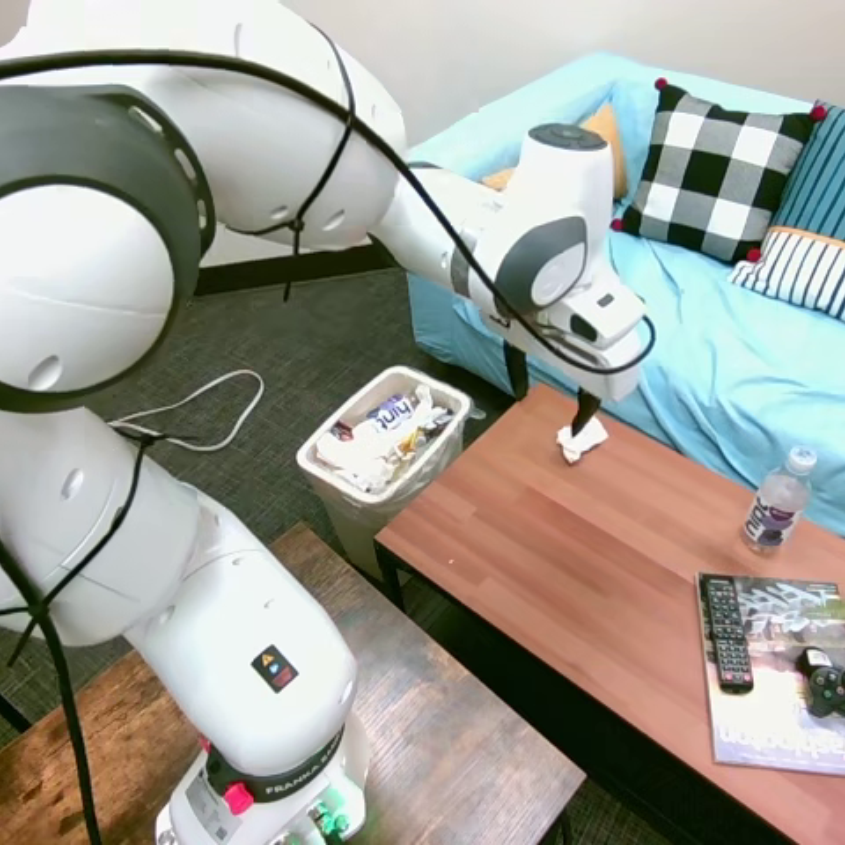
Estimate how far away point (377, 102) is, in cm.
35.2
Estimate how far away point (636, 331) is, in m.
0.68
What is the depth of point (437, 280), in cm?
60.0
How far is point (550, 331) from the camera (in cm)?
72.1
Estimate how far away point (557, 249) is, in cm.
54.7
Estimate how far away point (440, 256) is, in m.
0.57
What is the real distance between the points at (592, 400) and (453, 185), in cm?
28.8
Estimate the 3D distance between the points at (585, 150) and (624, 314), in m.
0.16
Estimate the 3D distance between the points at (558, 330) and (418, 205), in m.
0.21
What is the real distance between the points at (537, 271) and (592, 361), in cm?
17.3
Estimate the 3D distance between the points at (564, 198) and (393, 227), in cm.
14.5
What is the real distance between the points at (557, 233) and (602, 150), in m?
0.09
